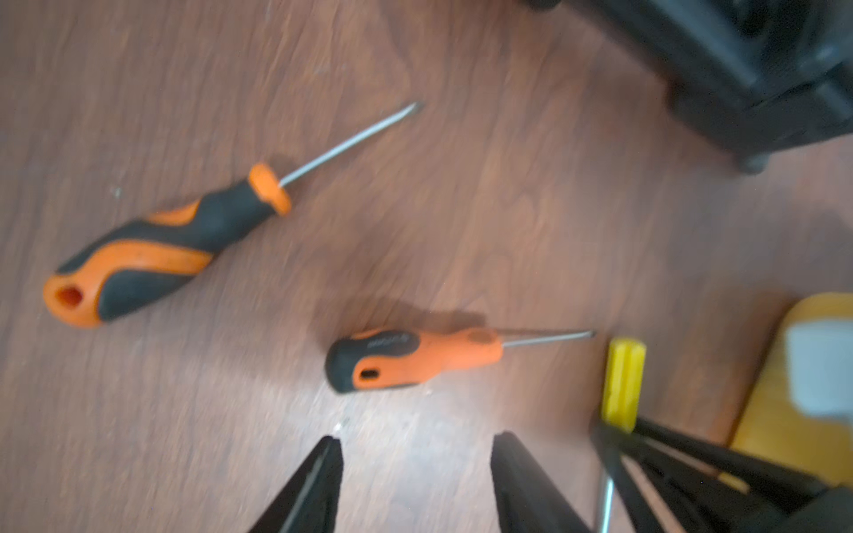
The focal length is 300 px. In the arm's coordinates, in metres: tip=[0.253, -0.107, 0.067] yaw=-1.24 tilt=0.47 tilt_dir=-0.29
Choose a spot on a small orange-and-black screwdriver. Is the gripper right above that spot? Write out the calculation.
Small orange-and-black screwdriver: at (415, 356)
Spot straight below the gripper: (397, 394)
Gap right in the image ≈ 0.008 m
Gap up in the image ≈ 0.014 m
Image right, in the arm's axes = (cos(yaw), sin(yaw)) = (cos(-1.24), sin(-1.24)) = (0.325, -0.946)
Image up, in the arm's axes = (-sin(yaw), cos(yaw)) = (0.946, 0.325)
Move = gap right × image right + gap up × image up = 0.008 × (0.325, -0.946) + 0.014 × (0.946, 0.325) = (0.016, -0.003) m
New position = tip + move = (0.253, -0.107) + (0.016, -0.003) = (0.269, -0.110) m
Distance to move = √(0.016² + (-0.003)²) = 0.016 m
Lined up (within 0.02 m)? 0.016 < 0.02, so yes
